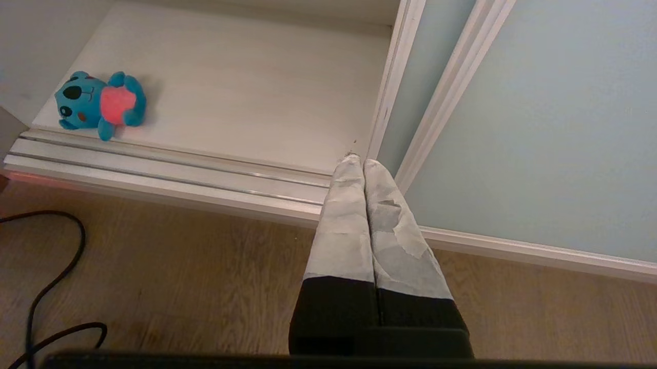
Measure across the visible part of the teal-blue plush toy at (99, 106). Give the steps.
Actual size ≈ 11.9 cm
Edges: (99, 137), (100, 80)
Size in pixels = √((100 - 99)² + (137 - 80)²) = 57 px
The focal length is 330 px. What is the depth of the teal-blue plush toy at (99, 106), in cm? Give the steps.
Depth = focal length × actual size / size in pixels = 330 × 11.9 / 57 = 68.9 cm
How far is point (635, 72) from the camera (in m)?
0.291
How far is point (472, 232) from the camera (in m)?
0.642
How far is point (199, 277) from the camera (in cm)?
67.4
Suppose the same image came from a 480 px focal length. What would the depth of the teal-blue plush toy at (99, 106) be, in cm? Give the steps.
Depth = focal length × actual size / size in pixels = 480 × 11.9 / 57 = 100.2 cm
